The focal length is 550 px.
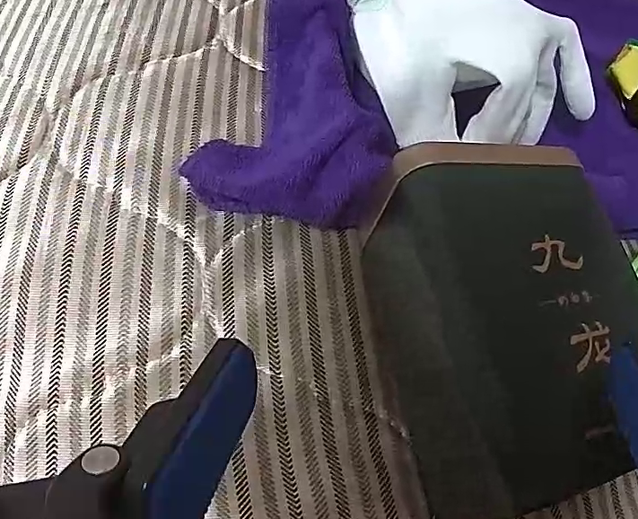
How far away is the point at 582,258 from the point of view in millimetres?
165

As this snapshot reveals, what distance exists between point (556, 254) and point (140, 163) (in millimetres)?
169

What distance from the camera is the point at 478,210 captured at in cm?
16.8

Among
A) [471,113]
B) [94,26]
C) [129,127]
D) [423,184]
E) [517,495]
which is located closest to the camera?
[517,495]

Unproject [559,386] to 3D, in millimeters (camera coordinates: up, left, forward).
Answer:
(-37, -65, 140)

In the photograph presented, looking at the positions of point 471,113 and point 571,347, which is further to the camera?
point 471,113

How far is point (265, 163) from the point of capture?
20.2 centimetres

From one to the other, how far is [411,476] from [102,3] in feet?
0.913

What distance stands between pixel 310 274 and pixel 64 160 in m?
0.118

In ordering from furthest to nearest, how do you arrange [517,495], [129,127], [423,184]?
[129,127], [423,184], [517,495]

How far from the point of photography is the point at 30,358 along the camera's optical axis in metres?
0.176

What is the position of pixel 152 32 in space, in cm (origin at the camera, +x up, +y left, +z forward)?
(11.5, 9.3, 26.6)

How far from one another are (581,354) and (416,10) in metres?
0.130

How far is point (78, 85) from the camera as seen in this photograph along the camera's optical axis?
23.9 cm

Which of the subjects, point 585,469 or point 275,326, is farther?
point 275,326

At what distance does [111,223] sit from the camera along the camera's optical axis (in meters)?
0.210

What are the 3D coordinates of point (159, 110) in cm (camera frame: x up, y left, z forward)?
(6.6, 7.6, 24.1)

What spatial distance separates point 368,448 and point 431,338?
52 mm

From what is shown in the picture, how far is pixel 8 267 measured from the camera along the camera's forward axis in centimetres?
19.0

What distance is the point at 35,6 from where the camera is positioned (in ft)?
0.842

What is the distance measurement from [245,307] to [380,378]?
0.185 ft

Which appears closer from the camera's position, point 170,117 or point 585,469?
point 585,469

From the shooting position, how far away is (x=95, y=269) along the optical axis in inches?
7.82
